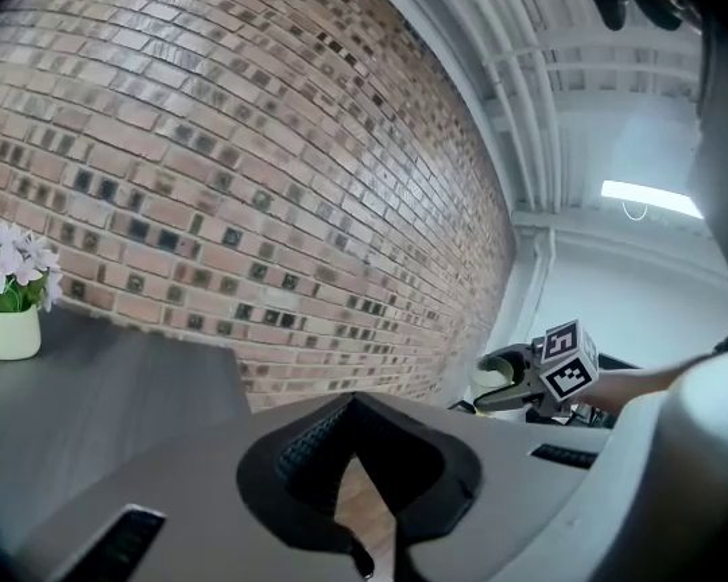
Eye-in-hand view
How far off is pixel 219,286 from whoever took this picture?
455 millimetres, roughly.
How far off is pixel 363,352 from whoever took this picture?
884 millimetres, roughly.
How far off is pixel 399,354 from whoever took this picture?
1089 millimetres, roughly.
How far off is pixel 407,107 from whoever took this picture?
676 millimetres, roughly.
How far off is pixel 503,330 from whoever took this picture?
2395 millimetres, roughly.
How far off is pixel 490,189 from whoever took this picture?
1397 millimetres, roughly.
